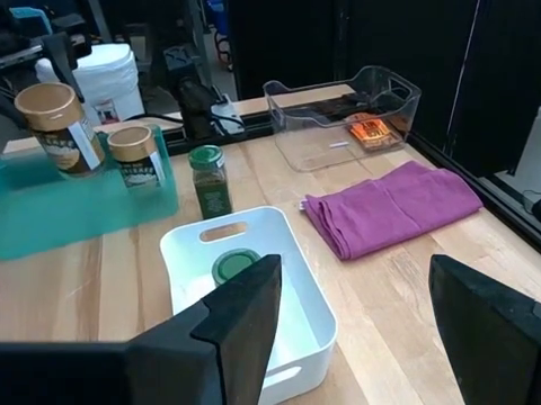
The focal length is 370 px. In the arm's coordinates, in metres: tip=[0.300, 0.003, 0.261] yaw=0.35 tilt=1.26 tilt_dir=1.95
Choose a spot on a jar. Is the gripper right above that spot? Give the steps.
Jar: at (58, 122)
Going straight down, the gripper lands: below the image
Error right in the image ~ -0.303 m
Error up in the image ~ 0.290 m
Image right, in the arm's axes = (cos(yaw), sin(yaw)) = (cos(0.35), sin(0.35)) = (0.939, 0.343)
Image up, in the arm's axes = (-sin(yaw), cos(yaw)) = (-0.343, 0.939)
Move = error right * image right + error up * image up = -0.303 * (0.939, 0.343) + 0.290 * (-0.343, 0.939) = (-0.384, 0.168) m
Target = tip + move = (0.300, 0.003) + (-0.384, 0.168) = (-0.084, 0.171) m
Distance to move = sqrt((-0.384)**2 + 0.168**2) = 0.419 m
Lined up (within 0.02 m)? 0.419 >= 0.02, so no
